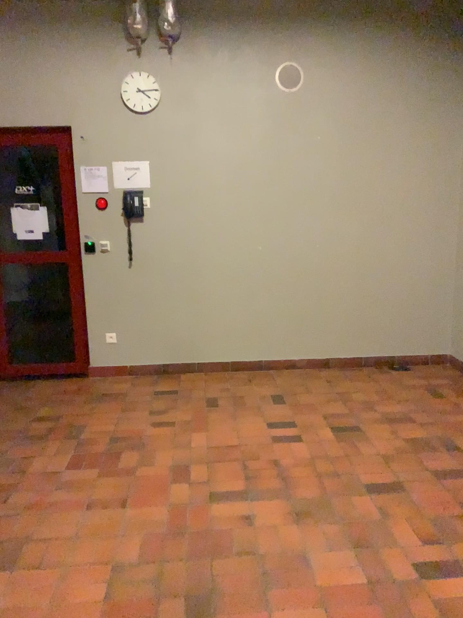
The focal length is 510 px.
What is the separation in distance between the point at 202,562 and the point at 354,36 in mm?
3940

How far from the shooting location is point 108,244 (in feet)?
14.2

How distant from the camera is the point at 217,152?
4238 mm

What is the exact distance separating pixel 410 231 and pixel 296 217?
3.29ft

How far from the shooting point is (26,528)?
7.76ft

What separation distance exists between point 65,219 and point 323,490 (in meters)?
2.98

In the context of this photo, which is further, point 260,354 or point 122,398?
point 260,354

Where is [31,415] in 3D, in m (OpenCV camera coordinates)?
(-1.42, 0.80, 3.66)

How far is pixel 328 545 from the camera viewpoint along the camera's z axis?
222 centimetres

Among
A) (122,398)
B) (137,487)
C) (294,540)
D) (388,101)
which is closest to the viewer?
(294,540)

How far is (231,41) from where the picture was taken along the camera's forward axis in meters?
4.07

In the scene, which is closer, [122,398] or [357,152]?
[122,398]

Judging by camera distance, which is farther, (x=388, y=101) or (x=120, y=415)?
(x=388, y=101)

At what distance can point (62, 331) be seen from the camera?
182 inches

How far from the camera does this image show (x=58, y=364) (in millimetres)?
4578

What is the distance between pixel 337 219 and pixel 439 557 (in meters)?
2.87

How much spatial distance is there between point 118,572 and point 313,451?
1381 millimetres

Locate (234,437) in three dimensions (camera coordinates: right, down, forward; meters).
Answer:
(0.02, 0.86, 3.29)

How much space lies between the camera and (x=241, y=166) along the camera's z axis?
4270mm

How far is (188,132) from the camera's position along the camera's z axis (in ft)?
13.8

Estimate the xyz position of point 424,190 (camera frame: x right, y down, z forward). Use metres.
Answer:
(1.66, -0.95, 4.39)

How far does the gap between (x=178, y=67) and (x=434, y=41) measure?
209cm

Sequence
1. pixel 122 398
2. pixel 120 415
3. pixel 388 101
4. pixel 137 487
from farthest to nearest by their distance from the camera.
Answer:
pixel 388 101
pixel 122 398
pixel 120 415
pixel 137 487
